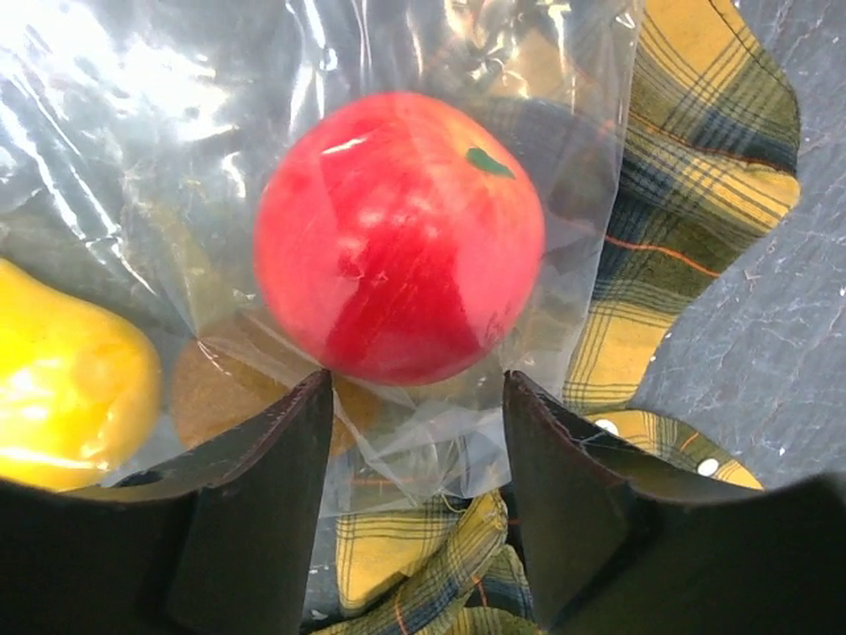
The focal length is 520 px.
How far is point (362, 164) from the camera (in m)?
0.117
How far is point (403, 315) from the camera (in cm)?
12.3
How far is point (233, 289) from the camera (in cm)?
19.0
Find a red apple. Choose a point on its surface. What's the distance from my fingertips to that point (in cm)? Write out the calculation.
Where the fingertips would meet: at (416, 377), depth ≈ 14.9 cm
Red apple: at (401, 224), depth ≈ 11.8 cm
Forward = object depth - fingertip depth = 11.8 - 14.9 = -3.1 cm
Right of the fingertips ≈ -0.3 cm
Down from the fingertips ≈ -3.8 cm
Total distance = sqrt(forward^2 + right^2 + down^2) = sqrt((-3.1)^2 + (-0.3)^2 + (-3.8)^2) = 4.9 cm
